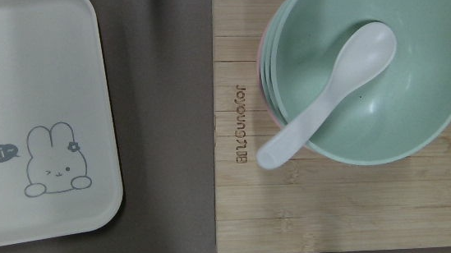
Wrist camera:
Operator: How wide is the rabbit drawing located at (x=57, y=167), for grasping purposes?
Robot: Roughly 1.9 inches.
